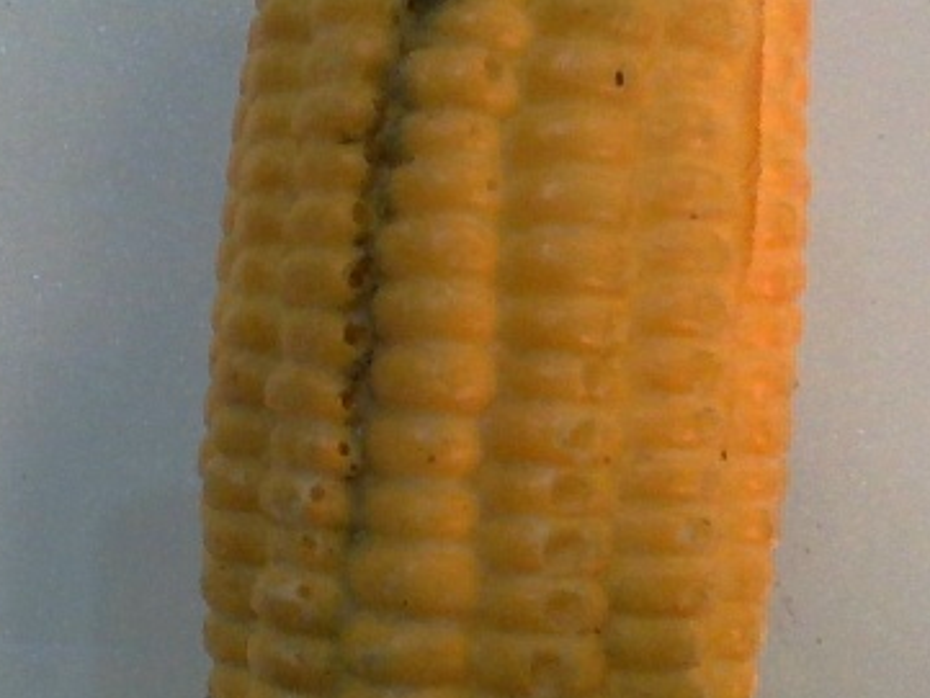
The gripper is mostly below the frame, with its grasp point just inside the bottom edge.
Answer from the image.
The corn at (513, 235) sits 0.051 metres from the gripper's fingertips.
